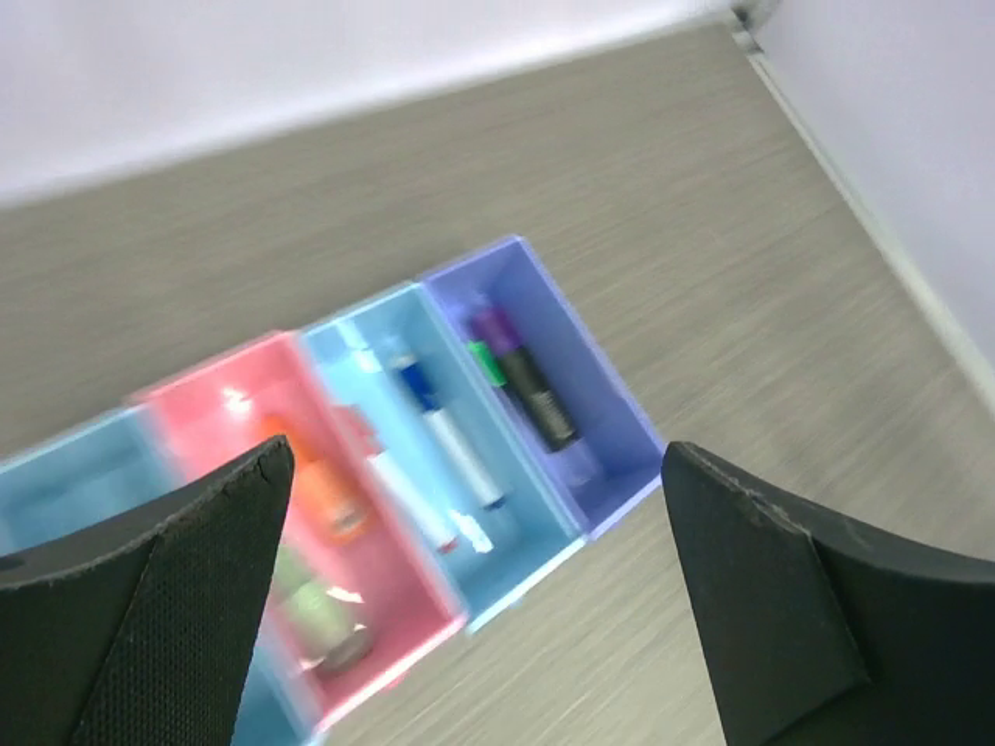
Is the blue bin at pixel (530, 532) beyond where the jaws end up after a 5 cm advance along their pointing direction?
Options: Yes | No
Yes
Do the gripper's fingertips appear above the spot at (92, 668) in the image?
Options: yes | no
yes
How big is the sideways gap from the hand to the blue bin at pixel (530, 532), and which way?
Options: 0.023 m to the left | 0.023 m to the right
0.023 m to the right
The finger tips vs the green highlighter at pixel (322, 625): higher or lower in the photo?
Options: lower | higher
higher
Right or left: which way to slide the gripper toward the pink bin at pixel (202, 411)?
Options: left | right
left
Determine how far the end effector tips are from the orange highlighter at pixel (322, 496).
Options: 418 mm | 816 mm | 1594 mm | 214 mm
214 mm
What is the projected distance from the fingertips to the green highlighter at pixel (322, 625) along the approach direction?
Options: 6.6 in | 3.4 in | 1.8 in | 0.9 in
0.9 in
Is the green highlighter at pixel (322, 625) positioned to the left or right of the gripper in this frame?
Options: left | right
left
